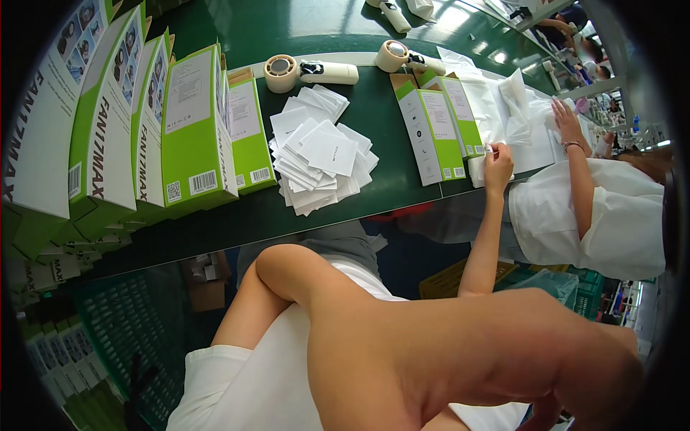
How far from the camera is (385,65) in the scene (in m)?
0.356

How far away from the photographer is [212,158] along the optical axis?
16.0 cm

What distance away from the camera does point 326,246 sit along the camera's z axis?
1.690 ft

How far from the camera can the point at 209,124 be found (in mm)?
158

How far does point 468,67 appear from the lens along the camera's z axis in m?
0.411

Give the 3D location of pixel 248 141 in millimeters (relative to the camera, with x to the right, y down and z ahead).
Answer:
(-131, -111, 274)

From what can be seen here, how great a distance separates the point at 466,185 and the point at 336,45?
0.404 metres

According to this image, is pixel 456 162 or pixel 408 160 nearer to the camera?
pixel 456 162

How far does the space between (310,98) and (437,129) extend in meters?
0.223

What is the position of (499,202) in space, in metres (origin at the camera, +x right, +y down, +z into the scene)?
(0.319, -0.040, 0.369)

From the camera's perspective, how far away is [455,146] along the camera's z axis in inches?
13.55

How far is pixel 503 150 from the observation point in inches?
14.07

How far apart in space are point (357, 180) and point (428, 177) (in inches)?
4.96

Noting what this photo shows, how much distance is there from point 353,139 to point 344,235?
0.248 m

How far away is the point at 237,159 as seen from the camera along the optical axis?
0.903ft

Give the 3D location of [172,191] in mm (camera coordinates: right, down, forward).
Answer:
(-149, -26, 150)

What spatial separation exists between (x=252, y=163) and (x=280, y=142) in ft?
0.225

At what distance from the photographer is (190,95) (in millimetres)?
151

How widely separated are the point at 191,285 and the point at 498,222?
1.185m
